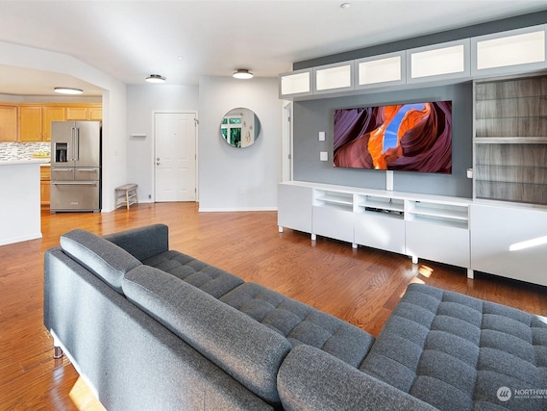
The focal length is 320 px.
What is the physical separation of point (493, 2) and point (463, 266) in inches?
95.6

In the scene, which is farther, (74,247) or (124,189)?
(124,189)

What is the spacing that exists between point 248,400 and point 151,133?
7.37m

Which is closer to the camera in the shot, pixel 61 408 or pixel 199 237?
pixel 61 408

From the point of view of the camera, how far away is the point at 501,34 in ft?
9.97

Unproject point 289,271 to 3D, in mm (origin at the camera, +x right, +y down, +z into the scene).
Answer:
(161, 668, 3271)

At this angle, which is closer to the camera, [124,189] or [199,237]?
[199,237]

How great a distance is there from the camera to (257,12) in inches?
128

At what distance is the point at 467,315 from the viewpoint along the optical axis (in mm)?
1572

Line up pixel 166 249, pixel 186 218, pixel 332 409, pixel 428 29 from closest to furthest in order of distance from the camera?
pixel 332 409 < pixel 166 249 < pixel 428 29 < pixel 186 218

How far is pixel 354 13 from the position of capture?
3311 mm

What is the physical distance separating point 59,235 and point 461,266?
5.08 meters

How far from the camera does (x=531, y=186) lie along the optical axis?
3.17 metres

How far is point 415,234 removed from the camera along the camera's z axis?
3489 millimetres

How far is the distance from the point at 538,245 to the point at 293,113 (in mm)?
3446

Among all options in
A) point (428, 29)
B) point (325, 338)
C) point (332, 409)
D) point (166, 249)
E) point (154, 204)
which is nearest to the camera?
point (332, 409)

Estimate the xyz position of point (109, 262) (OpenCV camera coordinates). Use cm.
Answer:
(-72, 25, 139)

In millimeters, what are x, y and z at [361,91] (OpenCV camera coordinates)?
(1101, -1419, 4095)

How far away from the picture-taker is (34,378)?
165cm

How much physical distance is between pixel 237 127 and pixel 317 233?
303cm

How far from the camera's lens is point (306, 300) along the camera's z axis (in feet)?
8.60

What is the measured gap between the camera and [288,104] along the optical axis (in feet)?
20.0

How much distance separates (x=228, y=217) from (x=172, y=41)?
294 centimetres
